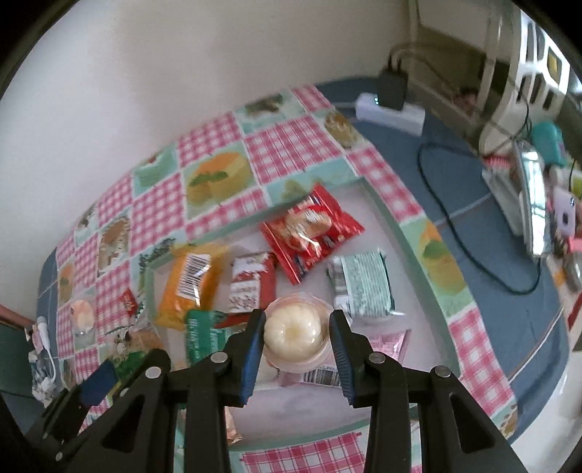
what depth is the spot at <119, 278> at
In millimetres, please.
284

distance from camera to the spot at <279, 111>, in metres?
0.337

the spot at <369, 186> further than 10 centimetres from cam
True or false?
true

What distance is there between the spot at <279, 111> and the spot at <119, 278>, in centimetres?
39.7

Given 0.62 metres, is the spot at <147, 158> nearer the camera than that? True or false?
true

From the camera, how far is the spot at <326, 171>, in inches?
10.8

